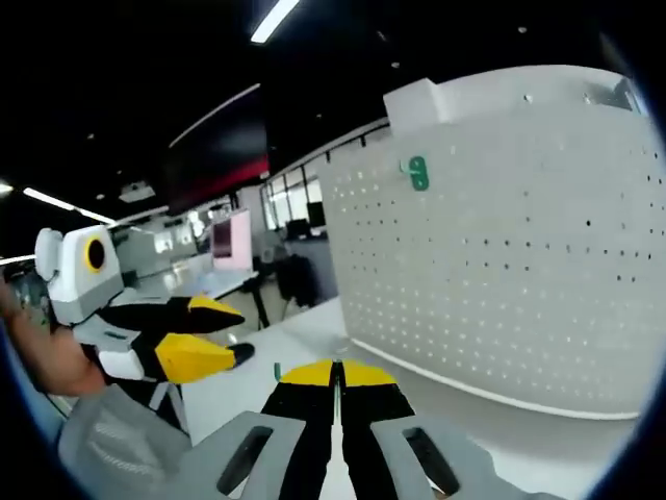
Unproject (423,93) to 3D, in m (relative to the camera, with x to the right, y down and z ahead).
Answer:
(1.052, -2.015, 1.989)

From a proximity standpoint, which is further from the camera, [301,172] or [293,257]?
[301,172]

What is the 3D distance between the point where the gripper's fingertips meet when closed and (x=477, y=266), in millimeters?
184

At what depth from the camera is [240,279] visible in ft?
2.307

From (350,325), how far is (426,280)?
228mm

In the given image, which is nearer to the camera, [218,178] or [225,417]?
[225,417]

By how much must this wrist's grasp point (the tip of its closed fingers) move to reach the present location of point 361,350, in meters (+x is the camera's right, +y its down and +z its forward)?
(0.040, 0.137, 0.300)

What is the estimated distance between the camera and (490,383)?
0.723ft

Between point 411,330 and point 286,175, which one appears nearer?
point 411,330

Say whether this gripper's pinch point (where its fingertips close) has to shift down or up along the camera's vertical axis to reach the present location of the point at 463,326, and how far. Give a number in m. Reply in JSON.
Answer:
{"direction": "down", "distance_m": 0.036}

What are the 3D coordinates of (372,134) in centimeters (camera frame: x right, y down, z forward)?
(64.2, -225.7, 356.6)

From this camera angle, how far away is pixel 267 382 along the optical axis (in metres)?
0.360

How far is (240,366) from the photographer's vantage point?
16.32 inches

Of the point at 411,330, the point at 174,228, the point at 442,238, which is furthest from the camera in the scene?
the point at 174,228

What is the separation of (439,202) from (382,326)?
0.240 m

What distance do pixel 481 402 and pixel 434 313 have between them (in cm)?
16.6

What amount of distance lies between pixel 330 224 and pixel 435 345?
285mm

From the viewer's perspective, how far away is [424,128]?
8.66 inches

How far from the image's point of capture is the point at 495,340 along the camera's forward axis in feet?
0.695

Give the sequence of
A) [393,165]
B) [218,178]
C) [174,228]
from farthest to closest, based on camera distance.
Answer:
[174,228] > [218,178] > [393,165]

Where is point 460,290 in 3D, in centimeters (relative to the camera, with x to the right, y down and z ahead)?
(15.5, 4.0, 24.4)

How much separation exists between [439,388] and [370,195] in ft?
1.062

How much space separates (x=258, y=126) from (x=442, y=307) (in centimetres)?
67.7

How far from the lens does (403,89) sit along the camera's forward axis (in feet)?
7.058

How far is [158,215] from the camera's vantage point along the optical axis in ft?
13.214

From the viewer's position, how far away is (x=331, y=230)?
0.421 meters

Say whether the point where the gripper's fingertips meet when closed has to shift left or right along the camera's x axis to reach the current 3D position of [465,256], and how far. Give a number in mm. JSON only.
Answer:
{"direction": "right", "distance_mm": 141}
